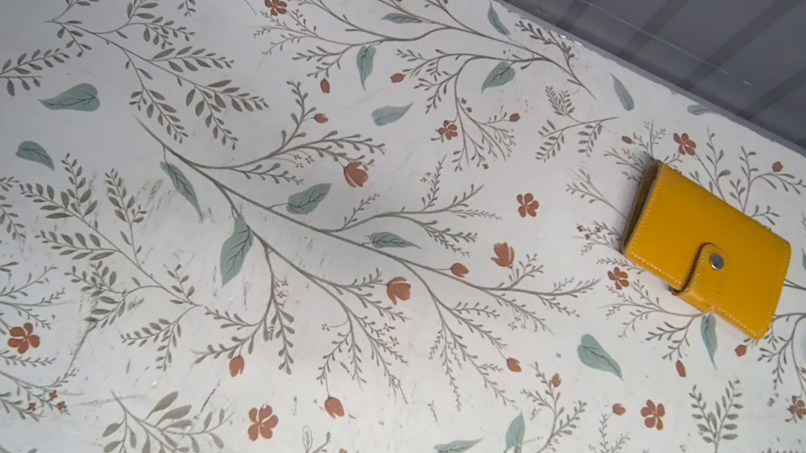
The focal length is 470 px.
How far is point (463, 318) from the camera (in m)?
0.284
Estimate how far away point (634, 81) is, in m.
0.360
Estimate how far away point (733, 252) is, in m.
0.307
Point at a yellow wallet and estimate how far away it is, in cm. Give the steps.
Position in the image: (721, 259)
Edges: (635, 206), (779, 298)
Size in pixels = sqrt((779 - 635)^2 + (298 - 206)^2) = 171 px
True size ≈ 10.7 cm
Depth = focal length * true size / size in pixels = 470 * 10.7 / 171 = 29.4 cm
